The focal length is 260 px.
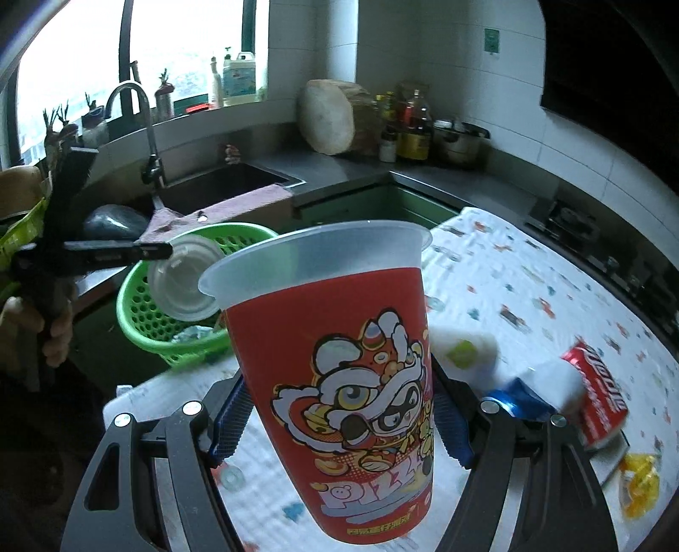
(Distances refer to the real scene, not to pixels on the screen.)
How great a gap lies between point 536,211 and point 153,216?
3.683ft

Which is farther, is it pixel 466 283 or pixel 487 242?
pixel 487 242

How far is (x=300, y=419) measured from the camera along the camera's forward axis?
0.066 metres

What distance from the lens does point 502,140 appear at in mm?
828

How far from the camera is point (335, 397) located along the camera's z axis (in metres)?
0.065

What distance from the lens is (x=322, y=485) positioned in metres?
0.067

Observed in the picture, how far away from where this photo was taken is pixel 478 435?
0.208ft

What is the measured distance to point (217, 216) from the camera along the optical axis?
0.499 m

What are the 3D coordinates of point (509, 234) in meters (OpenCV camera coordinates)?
(0.371, -0.120, 0.473)

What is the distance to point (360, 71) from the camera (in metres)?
0.747

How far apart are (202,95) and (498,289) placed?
1.182 m

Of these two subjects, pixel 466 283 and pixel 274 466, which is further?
pixel 466 283

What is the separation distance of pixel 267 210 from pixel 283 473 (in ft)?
1.683

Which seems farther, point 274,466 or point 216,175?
point 216,175

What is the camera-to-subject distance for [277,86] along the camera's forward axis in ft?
2.695

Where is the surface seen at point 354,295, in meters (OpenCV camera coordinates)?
(0.004, 0.002, 0.066)

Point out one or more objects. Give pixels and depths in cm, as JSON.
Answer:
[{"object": "red cup", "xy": [340, 361], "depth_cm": 6.5}, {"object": "patterned tablecloth", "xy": [531, 289], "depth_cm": 33.7}]

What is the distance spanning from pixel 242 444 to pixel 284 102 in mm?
1159
